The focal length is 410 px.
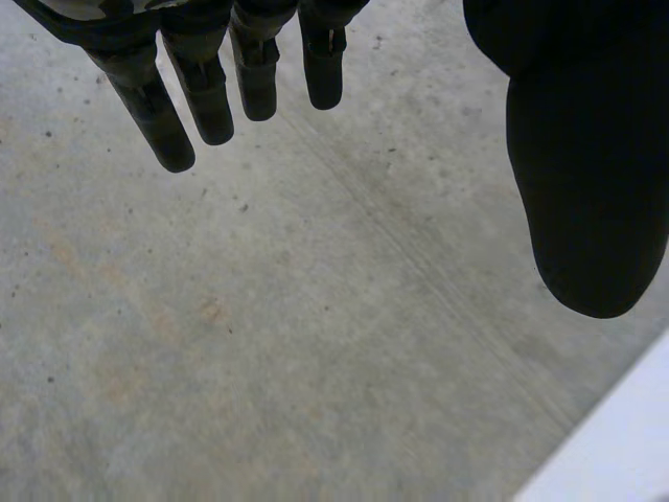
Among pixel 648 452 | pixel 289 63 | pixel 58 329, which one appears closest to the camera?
pixel 648 452

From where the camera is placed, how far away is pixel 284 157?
0.567 metres

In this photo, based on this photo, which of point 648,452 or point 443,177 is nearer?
point 648,452

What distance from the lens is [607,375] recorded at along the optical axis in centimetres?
52.5

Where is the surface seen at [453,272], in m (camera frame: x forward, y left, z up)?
(0.544, -0.156, -0.024)

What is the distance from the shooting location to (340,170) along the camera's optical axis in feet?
1.860

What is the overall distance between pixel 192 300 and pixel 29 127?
334mm

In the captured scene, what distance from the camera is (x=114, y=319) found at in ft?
1.662

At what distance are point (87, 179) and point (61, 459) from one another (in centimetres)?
34.6

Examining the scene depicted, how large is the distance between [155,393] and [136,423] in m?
0.038

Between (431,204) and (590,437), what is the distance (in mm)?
340

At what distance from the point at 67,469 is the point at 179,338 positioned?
0.188 metres

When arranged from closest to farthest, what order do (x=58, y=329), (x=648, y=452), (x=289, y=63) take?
(x=648, y=452)
(x=58, y=329)
(x=289, y=63)

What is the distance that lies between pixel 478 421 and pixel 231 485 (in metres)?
0.305

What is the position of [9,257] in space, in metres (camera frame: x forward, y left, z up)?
(0.515, 0.413, -0.004)

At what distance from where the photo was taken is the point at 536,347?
1.734 feet

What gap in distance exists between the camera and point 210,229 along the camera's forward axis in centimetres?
53.8

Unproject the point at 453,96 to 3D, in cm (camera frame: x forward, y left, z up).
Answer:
(60.2, -17.3, 23.2)

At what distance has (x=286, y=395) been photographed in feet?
1.636

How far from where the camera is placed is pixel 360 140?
0.578 m

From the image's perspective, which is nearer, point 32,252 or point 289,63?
point 32,252

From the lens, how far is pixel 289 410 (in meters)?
0.495
